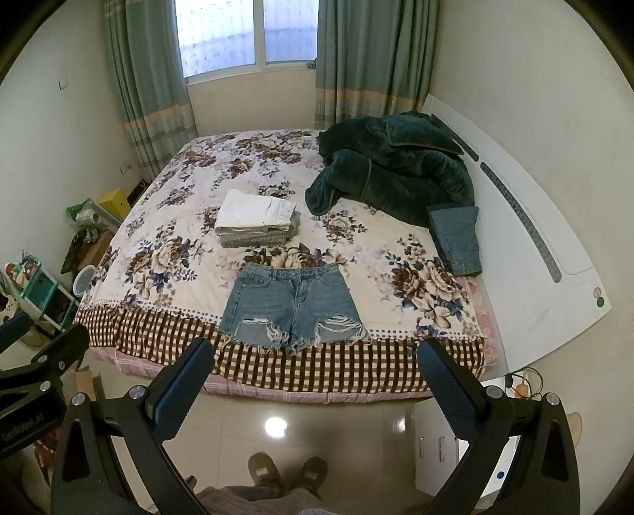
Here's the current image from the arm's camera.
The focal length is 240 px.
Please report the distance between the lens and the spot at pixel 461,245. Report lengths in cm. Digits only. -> 91.9
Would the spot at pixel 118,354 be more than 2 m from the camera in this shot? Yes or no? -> no
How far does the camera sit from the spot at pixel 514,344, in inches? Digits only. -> 26.4
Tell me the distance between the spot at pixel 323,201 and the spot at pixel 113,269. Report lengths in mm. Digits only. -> 1079
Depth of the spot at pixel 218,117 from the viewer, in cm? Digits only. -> 172.6
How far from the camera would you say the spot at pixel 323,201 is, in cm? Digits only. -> 109.7
